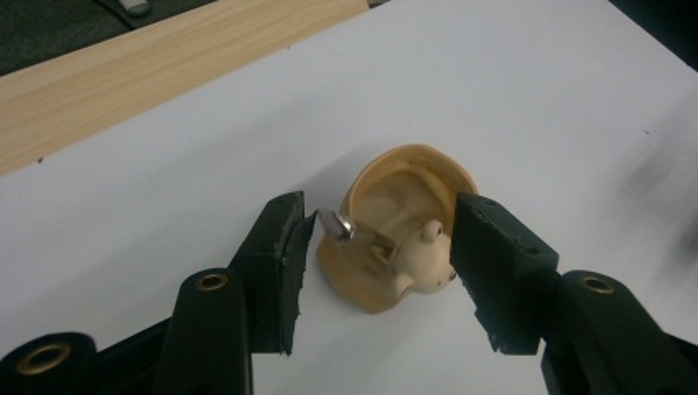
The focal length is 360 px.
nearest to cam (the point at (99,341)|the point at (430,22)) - The point at (99,341)
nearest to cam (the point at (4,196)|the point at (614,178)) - The point at (4,196)
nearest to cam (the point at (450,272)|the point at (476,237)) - The point at (476,237)
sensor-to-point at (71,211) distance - 22 cm
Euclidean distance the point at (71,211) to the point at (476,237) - 25 cm
